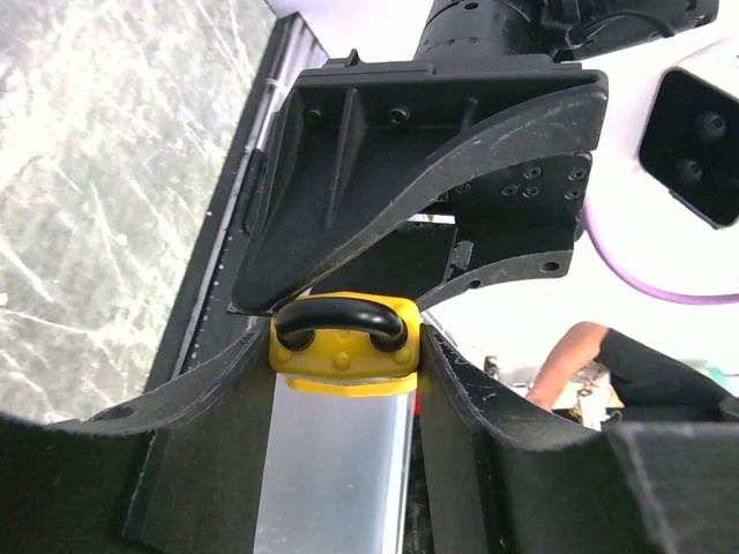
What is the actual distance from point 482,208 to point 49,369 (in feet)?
1.13

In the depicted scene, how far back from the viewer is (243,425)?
0.10m

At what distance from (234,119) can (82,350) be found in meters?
0.32

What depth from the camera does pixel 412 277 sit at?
0.18 m

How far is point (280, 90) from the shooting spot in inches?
25.04

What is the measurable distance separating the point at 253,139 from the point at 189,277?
0.21 meters

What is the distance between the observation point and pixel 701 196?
0.15 meters

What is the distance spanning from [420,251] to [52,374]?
317 millimetres

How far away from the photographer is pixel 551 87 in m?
0.13

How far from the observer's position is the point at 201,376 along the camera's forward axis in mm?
96

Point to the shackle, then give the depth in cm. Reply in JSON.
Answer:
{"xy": [343, 315], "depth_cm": 10.3}

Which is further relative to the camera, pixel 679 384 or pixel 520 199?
pixel 679 384

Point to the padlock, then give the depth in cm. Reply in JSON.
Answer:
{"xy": [344, 357], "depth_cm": 11.5}

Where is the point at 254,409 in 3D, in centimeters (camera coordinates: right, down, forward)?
(-2.8, 3.2, 11.3)

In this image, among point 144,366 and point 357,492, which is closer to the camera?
point 144,366

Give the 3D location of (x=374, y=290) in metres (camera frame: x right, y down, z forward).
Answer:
(0.003, 0.004, 0.182)

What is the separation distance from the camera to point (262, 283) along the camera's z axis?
0.441 ft

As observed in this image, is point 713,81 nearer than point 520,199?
Yes

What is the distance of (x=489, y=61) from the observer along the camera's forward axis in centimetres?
14.1
